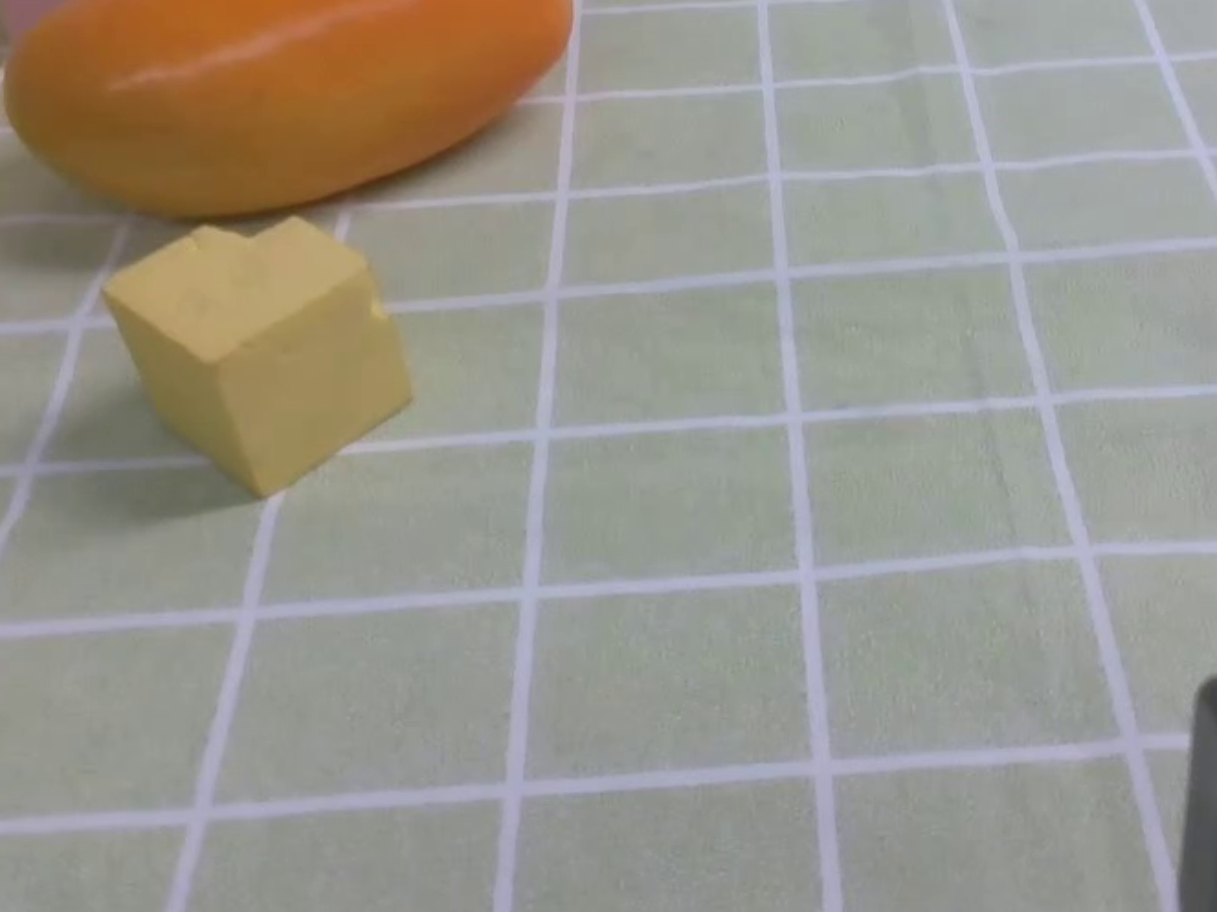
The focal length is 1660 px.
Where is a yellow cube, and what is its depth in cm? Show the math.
Location: (257, 327)
Edges: (202, 228), (326, 457)
Size in the image = sqrt((326 - 202)**2 + (457 - 228)**2) = 260 px
Actual size ~ 4.8 cm
Distance = focal length * actual size / size in the image = 1660 * 4.8 / 260 = 30.6 cm
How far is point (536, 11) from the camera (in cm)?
37.3
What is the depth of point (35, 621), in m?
0.290
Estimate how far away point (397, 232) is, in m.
0.368
